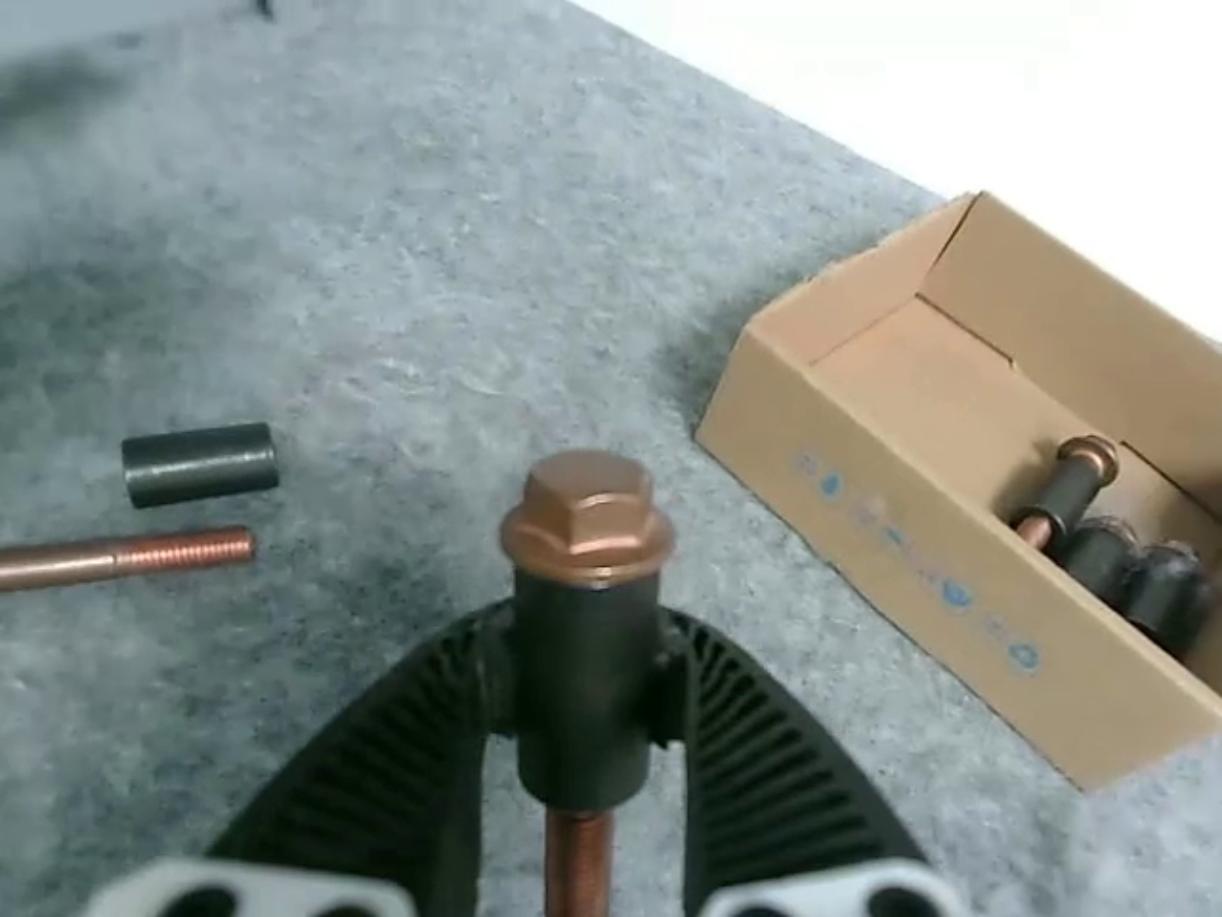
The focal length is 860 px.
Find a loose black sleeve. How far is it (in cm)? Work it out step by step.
Position in the image: (201, 463)
Edge pixels: (195, 430), (204, 496)
Size in the image = √((204 - 195)² + (496 - 430)²) = 67 px
True size ≈ 1.7 cm
Depth = focal length · true size / size in the image = 860 · 1.7 / 67 = 21.8 cm
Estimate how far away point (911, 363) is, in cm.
33.8
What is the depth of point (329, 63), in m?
0.371
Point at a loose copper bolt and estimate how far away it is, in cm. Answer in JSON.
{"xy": [125, 562], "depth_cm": 20.3}
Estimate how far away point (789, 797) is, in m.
0.089
